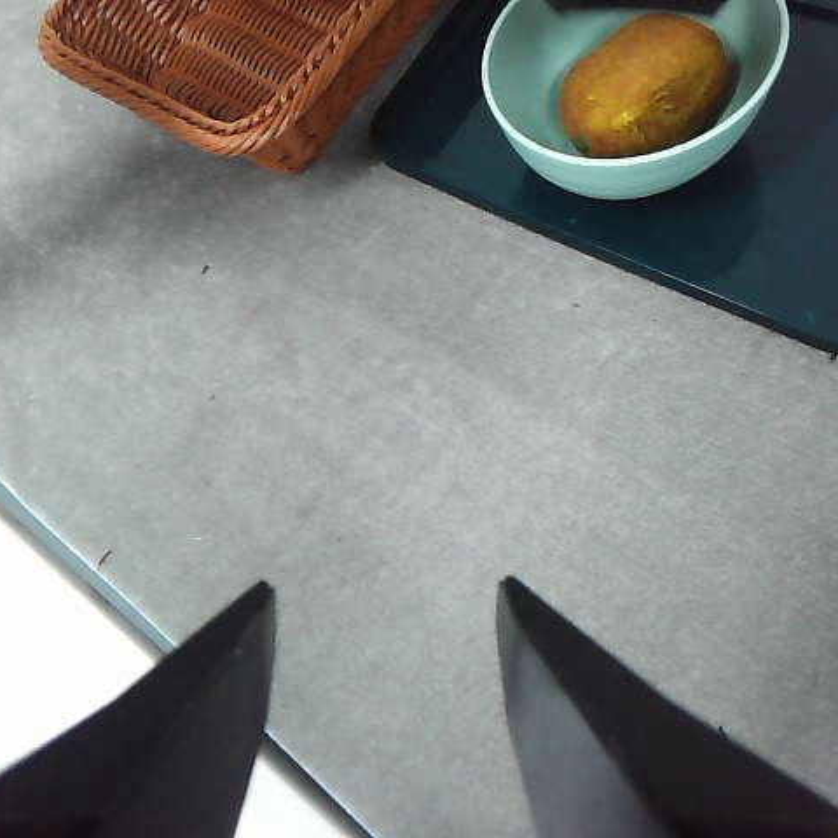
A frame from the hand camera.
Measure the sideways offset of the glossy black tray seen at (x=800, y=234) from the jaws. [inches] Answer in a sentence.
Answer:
The TCP must translate sideways to align with the glossy black tray seen at (x=800, y=234), by 6.8 in to the right.
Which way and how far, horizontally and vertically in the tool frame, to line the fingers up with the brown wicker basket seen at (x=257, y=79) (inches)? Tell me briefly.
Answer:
You'd move 2.8 in to the left and 3.5 in up.
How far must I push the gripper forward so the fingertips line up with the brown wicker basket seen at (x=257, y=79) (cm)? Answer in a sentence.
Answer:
The gripper's remaining advance to be level with the brown wicker basket seen at (x=257, y=79) is 38.6 cm.
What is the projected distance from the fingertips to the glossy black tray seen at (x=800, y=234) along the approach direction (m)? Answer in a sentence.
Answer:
Along the gripper's pointing direction, the glossy black tray seen at (x=800, y=234) lies ahead of the fingertips by 0.230 m.
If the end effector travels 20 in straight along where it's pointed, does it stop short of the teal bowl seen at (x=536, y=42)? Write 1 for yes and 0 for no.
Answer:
0
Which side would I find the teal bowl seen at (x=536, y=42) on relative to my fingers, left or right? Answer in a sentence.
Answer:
To bring the tool in line with the teal bowl seen at (x=536, y=42), nudge it right.
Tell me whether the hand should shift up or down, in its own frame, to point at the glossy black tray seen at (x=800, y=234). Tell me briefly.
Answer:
It's up.
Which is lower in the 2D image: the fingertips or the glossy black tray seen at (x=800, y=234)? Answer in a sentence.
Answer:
The fingertips are lower in the 2D image.
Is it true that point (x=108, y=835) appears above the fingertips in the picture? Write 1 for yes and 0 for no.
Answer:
0.
